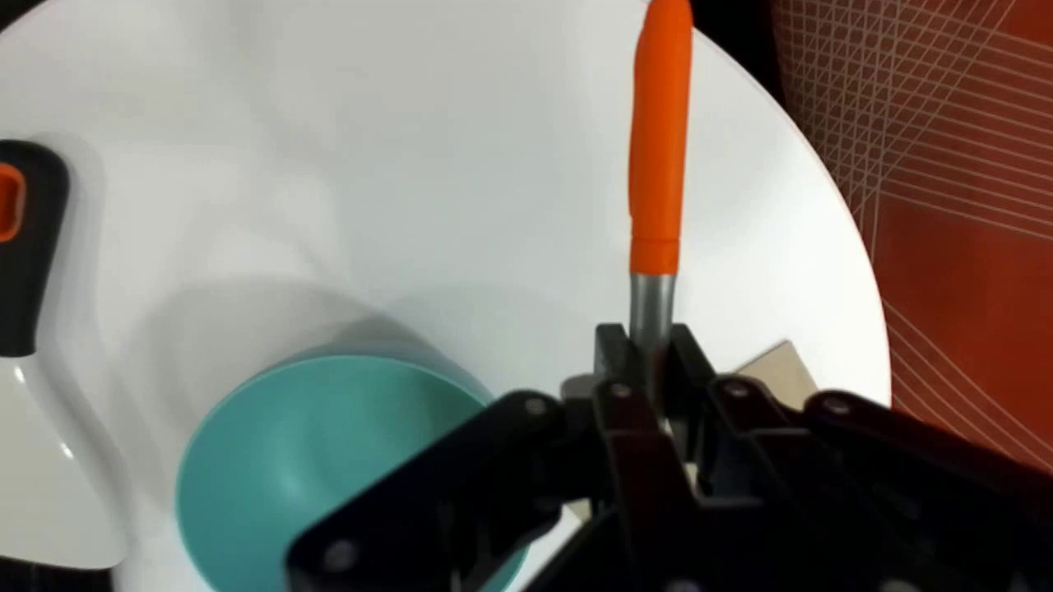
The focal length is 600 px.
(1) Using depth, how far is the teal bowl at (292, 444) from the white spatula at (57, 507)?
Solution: 12.5 cm
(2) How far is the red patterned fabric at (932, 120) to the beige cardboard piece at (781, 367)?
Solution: 42.3 cm
